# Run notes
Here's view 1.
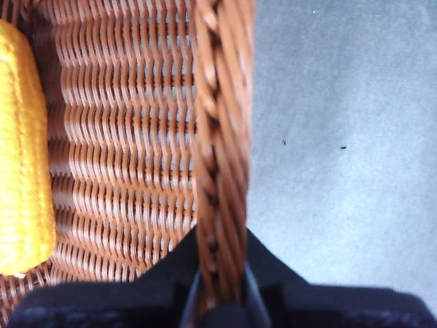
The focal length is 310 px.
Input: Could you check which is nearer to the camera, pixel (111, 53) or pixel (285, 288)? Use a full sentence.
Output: For pixel (111, 53) versus pixel (285, 288), closer to the camera is pixel (285, 288).
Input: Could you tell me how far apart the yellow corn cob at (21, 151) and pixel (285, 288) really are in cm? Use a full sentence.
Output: The distance separating the yellow corn cob at (21, 151) and pixel (285, 288) is roughly 20.0 cm.
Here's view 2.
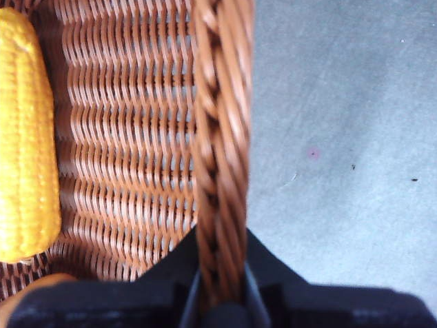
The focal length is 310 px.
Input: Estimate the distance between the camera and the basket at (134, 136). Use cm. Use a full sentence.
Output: The basket at (134, 136) lies at roughly 18.9 cm from the camera.
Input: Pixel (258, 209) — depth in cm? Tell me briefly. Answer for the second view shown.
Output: The camera depth at pixel (258, 209) is 30.0 cm.
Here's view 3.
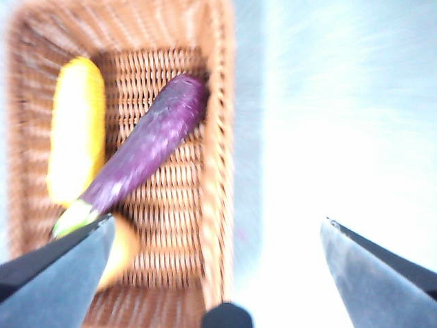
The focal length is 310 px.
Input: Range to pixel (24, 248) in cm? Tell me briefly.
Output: Pixel (24, 248) appears at a camera distance of 26.3 cm.
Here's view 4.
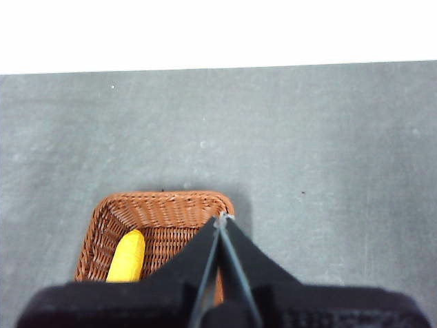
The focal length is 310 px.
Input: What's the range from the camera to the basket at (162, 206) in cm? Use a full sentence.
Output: The distance from the camera to the basket at (162, 206) is 43.7 cm.
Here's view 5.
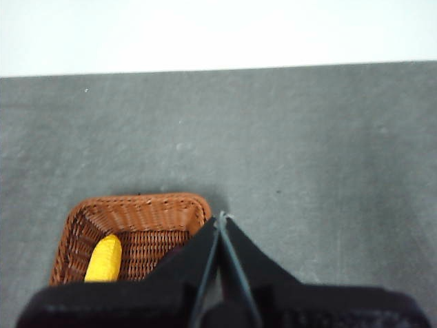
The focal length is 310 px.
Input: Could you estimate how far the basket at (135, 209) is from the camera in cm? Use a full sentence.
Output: In this image, the depth of the basket at (135, 209) is roughly 43.2 cm.
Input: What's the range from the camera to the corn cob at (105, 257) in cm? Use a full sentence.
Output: The distance from the camera to the corn cob at (105, 257) is 40.0 cm.
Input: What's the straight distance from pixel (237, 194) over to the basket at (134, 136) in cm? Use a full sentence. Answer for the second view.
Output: In the real scene, pixel (237, 194) and the basket at (134, 136) are separated by 12.1 cm, point to point.
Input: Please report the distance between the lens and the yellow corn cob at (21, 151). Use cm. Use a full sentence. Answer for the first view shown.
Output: Relative to the camera, the yellow corn cob at (21, 151) sits at a depth of 20.4 cm.
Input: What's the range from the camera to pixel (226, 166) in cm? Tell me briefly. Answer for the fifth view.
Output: The camera depth at pixel (226, 166) is 51.4 cm.
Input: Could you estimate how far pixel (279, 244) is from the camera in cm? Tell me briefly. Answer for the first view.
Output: The camera is separated from pixel (279, 244) by 30.9 cm.
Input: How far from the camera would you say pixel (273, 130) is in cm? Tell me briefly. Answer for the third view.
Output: In camera coordinates, pixel (273, 130) has a depth of 28.2 cm.
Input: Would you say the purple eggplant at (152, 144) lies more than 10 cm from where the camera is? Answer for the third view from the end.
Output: yes
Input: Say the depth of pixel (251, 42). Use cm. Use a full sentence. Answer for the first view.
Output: The distance from the camera to pixel (251, 42) comes out to 8.1 cm.
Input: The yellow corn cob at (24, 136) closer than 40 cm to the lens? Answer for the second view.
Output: yes
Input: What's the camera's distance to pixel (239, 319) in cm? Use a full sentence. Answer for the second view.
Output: The distance from the camera to pixel (239, 319) comes out to 7.8 cm.
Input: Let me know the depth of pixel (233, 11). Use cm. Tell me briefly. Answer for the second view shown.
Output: In camera coordinates, pixel (233, 11) has a depth of 7.8 cm.
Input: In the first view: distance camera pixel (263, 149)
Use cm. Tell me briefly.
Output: Pixel (263, 149) has a depth from the camera of 29.0 cm.
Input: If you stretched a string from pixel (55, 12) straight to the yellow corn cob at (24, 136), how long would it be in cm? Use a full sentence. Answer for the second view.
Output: Going straight from pixel (55, 12) to the yellow corn cob at (24, 136) covers 8.4 cm.
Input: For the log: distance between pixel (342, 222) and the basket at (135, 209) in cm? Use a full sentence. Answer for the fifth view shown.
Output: Measured in 3D, the distance from pixel (342, 222) to the basket at (135, 209) is 29.6 cm.
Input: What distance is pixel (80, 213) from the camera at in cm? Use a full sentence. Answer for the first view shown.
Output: Judging by eye, pixel (80, 213) is 21.7 cm from the camera.
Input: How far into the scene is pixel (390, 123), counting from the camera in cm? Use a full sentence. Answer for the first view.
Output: From where the picture was taken, pixel (390, 123) is about 28.0 cm away.
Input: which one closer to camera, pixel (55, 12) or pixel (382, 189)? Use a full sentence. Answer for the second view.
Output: Out of pixel (55, 12) and pixel (382, 189), closest to the camera is pixel (55, 12).
